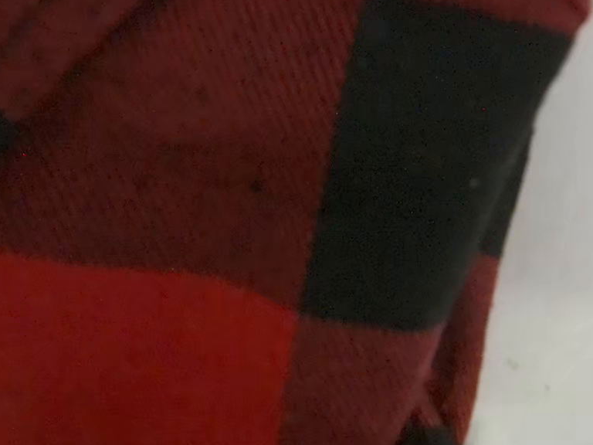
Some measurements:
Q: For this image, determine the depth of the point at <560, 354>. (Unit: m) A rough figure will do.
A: 0.11 m
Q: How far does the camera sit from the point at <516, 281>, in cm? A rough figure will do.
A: 10 cm
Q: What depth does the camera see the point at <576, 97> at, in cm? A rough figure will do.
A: 10 cm
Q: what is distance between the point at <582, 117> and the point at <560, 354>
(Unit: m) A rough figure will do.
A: 0.05 m
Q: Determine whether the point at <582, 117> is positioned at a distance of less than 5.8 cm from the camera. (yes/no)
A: No
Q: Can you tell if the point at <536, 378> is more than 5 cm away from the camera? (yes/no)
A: Yes
